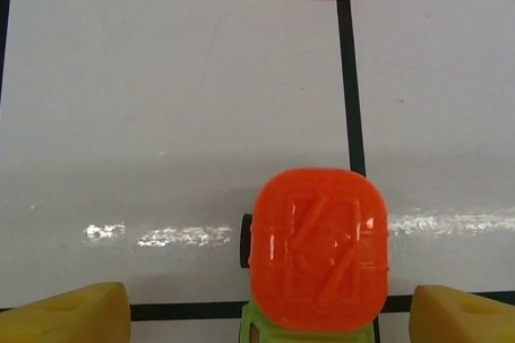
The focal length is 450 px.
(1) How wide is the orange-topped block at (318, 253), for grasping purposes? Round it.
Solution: approximately 1in
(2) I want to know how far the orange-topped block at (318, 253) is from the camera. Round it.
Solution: approximately 3in
